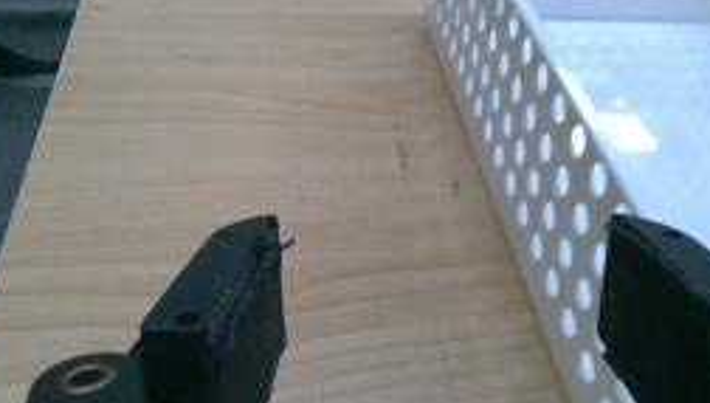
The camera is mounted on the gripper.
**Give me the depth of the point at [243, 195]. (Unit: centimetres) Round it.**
24 cm.

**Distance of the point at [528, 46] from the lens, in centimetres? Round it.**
20 cm.

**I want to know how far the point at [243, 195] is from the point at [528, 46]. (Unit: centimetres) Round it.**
12 cm.

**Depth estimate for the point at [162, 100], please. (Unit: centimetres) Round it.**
28 cm.

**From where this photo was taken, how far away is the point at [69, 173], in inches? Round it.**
10 in.

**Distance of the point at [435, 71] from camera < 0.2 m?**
No.

